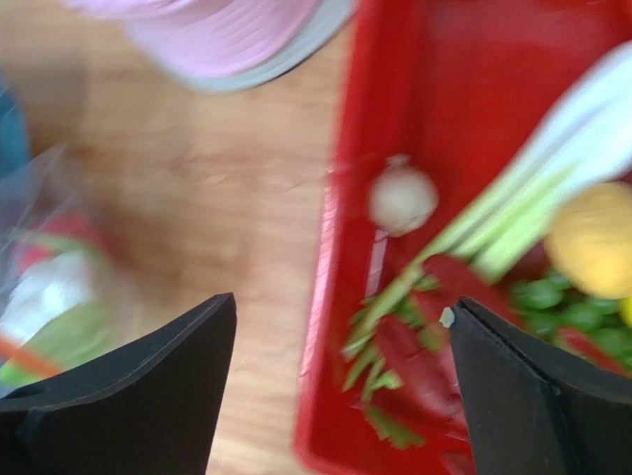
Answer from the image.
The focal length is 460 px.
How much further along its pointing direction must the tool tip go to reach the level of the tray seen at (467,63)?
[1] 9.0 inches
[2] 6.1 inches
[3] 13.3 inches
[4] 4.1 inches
1
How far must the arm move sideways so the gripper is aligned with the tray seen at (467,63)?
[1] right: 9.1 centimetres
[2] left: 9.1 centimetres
1
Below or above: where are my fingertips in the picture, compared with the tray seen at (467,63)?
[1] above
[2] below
2
